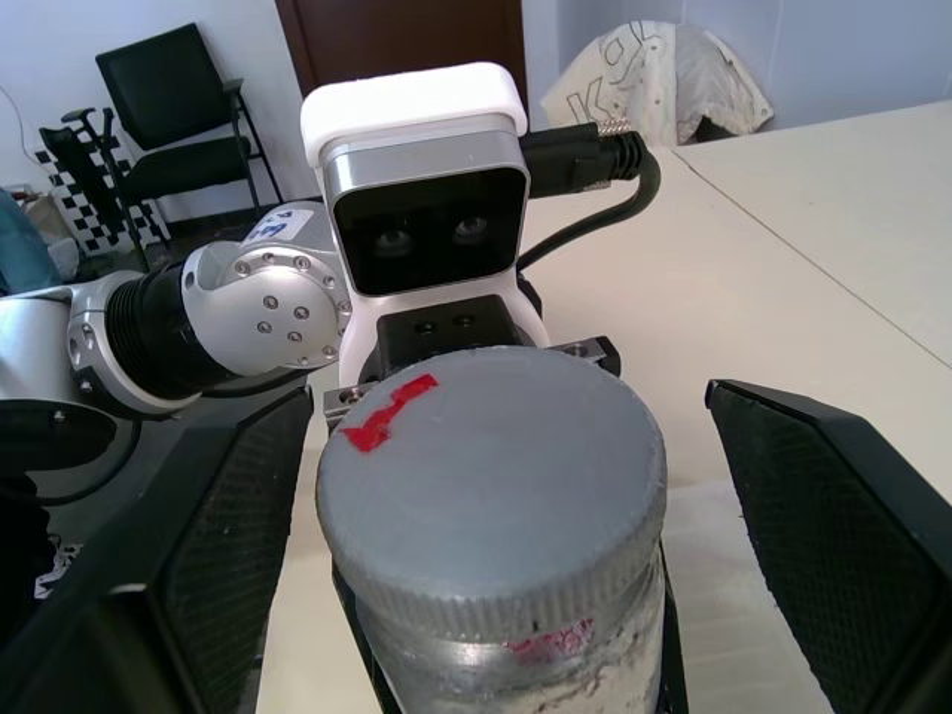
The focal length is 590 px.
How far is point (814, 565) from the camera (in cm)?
7.2
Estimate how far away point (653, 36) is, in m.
1.262
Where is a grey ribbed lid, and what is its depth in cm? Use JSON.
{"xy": [503, 513], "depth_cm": 7.0}
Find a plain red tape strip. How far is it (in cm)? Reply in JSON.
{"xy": [372, 435], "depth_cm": 8.3}
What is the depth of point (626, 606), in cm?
7.3
